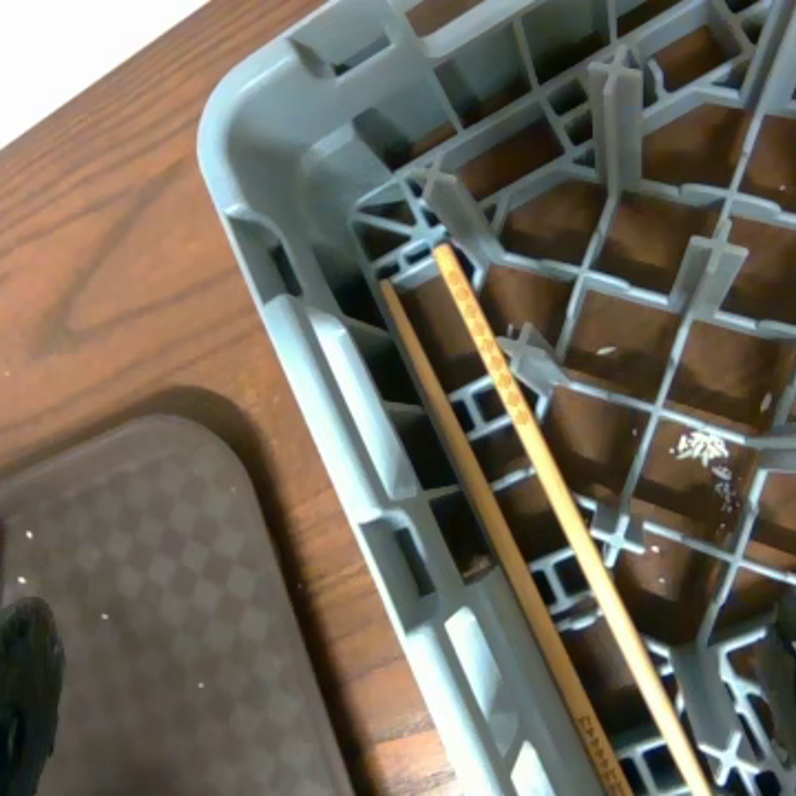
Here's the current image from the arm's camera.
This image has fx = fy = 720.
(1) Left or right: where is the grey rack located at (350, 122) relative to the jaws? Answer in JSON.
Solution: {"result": "left"}
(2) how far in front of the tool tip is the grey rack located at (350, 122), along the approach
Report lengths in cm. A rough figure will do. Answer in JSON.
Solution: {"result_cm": 18}
